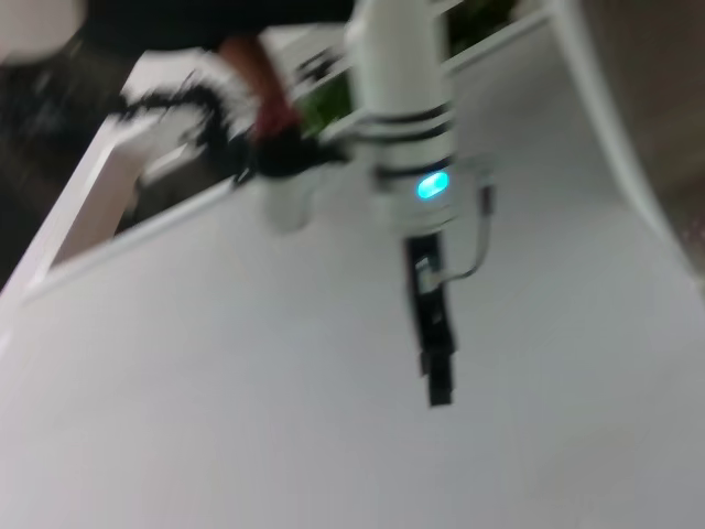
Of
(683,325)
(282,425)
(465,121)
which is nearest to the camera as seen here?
(683,325)

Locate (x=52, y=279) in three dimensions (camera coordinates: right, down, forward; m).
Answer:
(-0.558, 0.023, 1.290)

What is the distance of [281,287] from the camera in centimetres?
90.6

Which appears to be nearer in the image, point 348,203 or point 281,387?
point 281,387

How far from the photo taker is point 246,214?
1.088m

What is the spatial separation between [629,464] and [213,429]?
45.5 centimetres

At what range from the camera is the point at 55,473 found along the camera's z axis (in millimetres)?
873

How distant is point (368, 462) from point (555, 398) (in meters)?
0.184

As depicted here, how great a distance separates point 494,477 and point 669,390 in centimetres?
15.8

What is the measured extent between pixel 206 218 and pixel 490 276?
58.7cm

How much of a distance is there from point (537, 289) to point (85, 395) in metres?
0.652

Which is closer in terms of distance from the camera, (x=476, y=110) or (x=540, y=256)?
(x=540, y=256)

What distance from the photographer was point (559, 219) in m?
0.730

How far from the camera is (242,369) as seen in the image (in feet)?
2.722

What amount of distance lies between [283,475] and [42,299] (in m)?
0.777

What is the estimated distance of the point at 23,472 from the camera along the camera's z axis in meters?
0.910

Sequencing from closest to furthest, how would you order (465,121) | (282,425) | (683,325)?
1. (683,325)
2. (282,425)
3. (465,121)

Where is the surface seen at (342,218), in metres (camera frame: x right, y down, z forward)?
(-0.004, -0.069, 0.943)

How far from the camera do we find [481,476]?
1.891ft

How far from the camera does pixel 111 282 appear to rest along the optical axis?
1.165m

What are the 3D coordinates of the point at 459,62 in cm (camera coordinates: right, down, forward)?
(18.0, -32.2, 105.9)

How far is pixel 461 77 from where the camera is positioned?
40.59 inches

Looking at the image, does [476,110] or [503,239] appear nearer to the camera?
[503,239]
